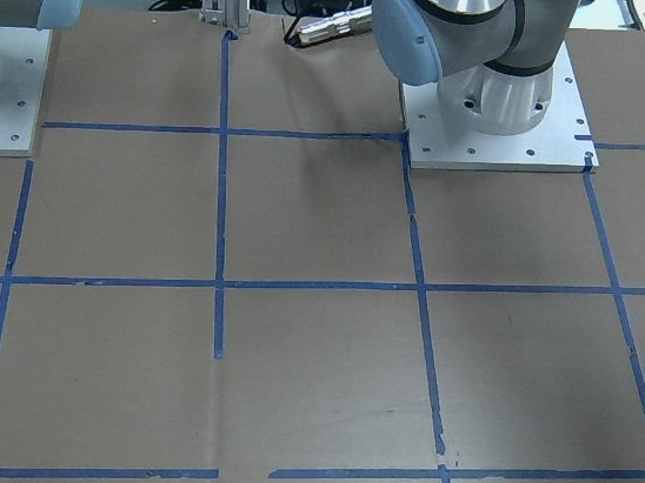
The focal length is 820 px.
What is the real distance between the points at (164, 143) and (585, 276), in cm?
56.2
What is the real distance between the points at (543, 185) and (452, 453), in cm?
42.0
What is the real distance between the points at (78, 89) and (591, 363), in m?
0.752
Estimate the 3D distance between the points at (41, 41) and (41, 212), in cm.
29.5
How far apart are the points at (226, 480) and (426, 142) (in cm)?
53.3
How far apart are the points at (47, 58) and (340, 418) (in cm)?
66.6
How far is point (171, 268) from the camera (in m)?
0.980
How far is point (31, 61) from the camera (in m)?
1.120
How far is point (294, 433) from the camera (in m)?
0.881
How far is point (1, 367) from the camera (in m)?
0.904
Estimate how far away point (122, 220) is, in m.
1.010
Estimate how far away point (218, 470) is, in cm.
85.6
